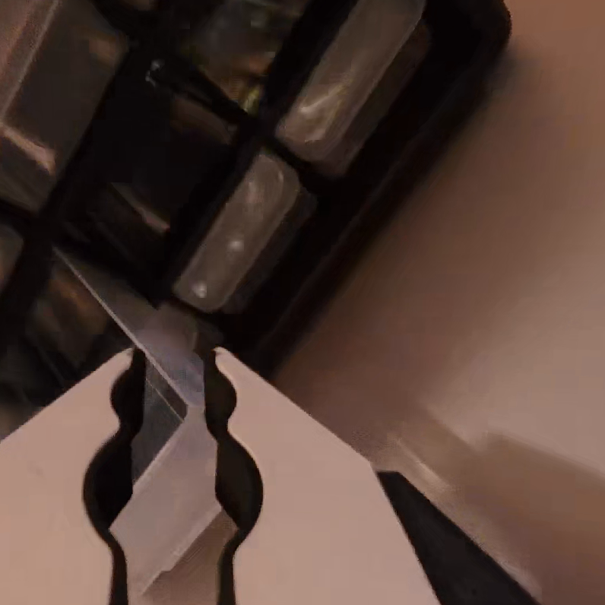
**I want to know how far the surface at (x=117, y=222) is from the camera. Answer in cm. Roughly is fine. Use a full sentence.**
Measured from the camera, the surface at (x=117, y=222) is 19 cm away.

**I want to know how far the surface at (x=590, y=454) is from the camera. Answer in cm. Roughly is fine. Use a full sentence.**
Measured from the camera, the surface at (x=590, y=454) is 18 cm away.

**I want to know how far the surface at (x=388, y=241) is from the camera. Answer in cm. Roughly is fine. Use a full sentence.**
Measured from the camera, the surface at (x=388, y=241) is 25 cm away.

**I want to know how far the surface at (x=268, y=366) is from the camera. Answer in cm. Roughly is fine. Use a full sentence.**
Measured from the camera, the surface at (x=268, y=366) is 25 cm away.

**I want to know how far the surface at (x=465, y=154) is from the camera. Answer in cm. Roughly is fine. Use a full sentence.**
Measured from the camera, the surface at (x=465, y=154) is 24 cm away.

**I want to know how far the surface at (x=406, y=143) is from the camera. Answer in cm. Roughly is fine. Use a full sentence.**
Measured from the camera, the surface at (x=406, y=143) is 23 cm away.

